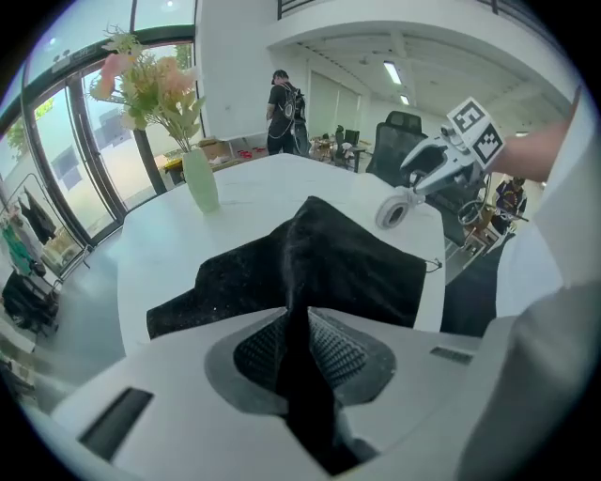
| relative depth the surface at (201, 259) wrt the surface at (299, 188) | -17.3 centimetres. |
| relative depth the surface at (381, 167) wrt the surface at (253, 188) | 85.8 centimetres. |
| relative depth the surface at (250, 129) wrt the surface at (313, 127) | -103.9 centimetres. |
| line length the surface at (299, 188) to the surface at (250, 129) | 270.6 centimetres. |
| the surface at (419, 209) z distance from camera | 33.3 centimetres. |
